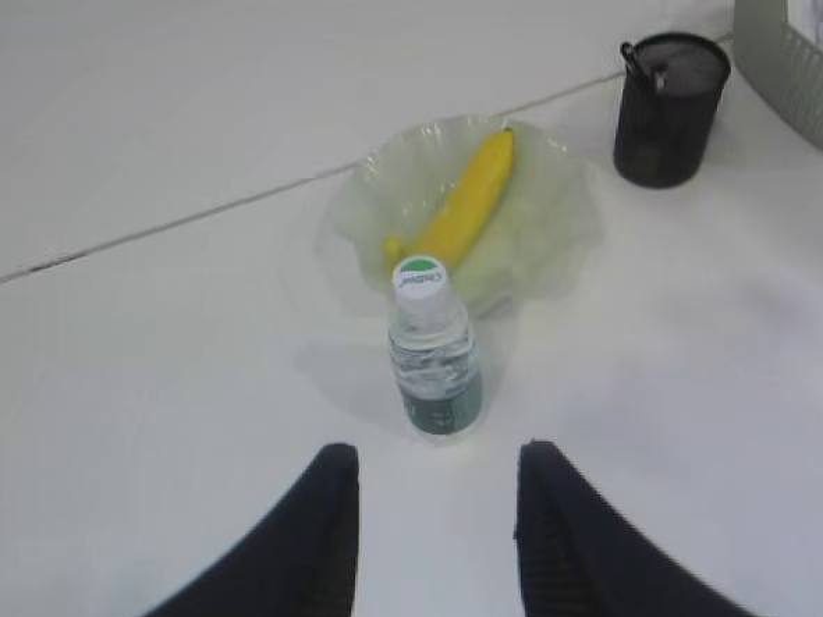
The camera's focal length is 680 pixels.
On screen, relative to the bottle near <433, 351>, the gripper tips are lower.
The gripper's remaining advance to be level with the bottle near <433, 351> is 27.2 centimetres.
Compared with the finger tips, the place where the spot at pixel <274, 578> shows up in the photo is lower.
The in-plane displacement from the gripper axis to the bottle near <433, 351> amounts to 0.2 centimetres to the right and 9.7 centimetres down.
